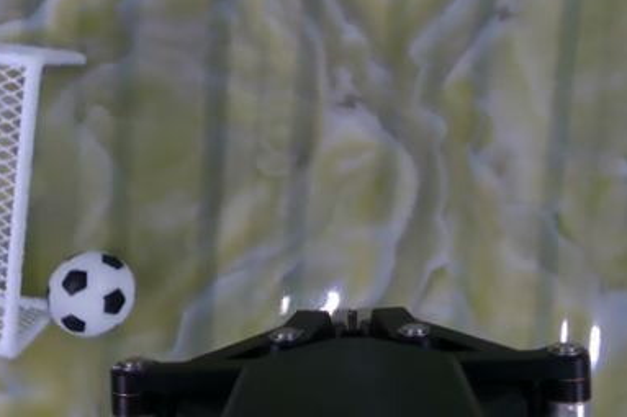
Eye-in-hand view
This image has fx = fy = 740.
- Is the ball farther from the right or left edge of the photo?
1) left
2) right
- 2
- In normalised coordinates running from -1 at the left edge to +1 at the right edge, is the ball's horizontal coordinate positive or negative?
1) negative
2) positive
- 1
